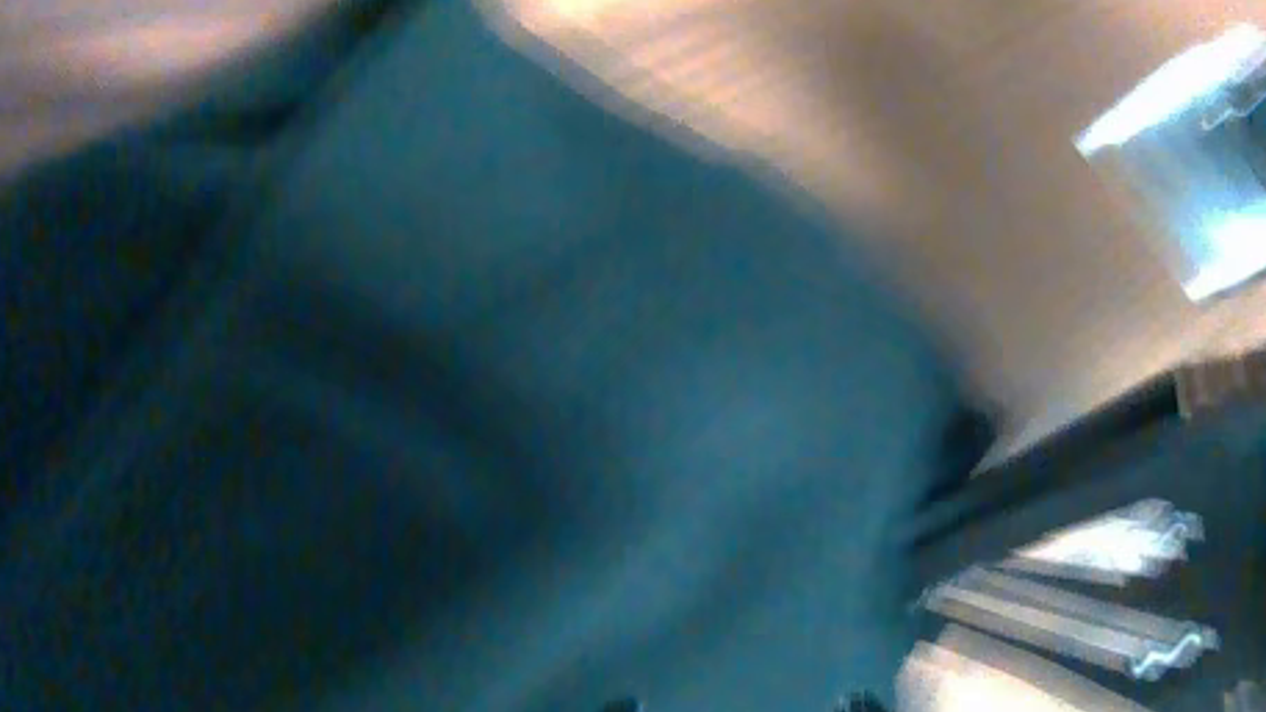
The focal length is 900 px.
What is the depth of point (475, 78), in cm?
19.9
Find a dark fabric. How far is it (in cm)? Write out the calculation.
Position in the image: (500, 464)
Opposite edges: (44, 438), (950, 446)
Apparent size = √((950 - 44)² + (446 - 438)²) = 906 px
Physical size ≈ 20.4 cm
Depth = focal length × physical size / apparent size = 900 × 20.4 / 906 = 20.3 cm
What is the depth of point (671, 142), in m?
0.223
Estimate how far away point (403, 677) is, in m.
0.173
